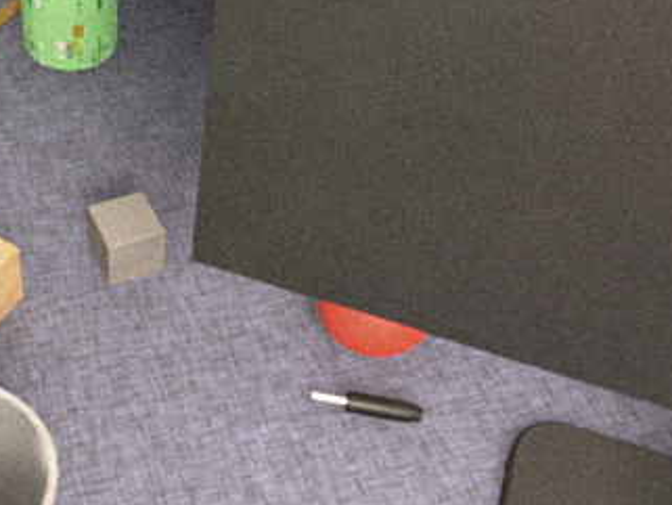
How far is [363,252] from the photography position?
0.35 metres

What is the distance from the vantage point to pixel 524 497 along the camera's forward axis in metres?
0.49

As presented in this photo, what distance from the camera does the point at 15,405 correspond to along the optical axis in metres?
0.37

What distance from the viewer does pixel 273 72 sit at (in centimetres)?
30.2

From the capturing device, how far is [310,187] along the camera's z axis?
0.33 meters
